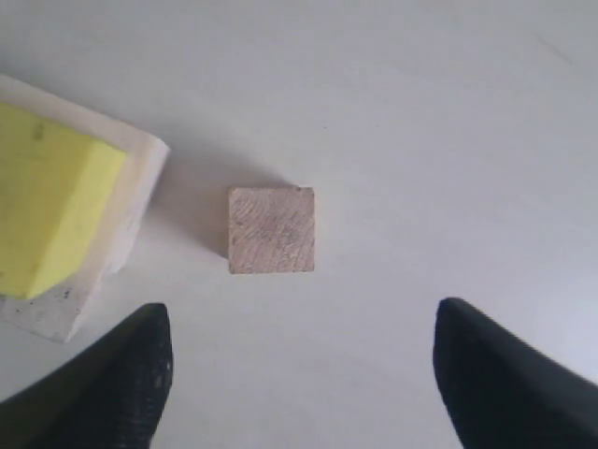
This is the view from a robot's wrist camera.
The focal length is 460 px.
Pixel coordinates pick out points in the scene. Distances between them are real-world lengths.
Question: Measure the straight-line distance from point <275, 46> to point <295, 205>.
Answer: 11.7cm

Question: In this photo, does point <295, 205> lie less than 40cm from the point the shot was taken from? Yes or no?
Answer: Yes

Question: Seen from the camera, which is farther off, point <594, 276> or point <39, 322>?
Answer: Point <594, 276>

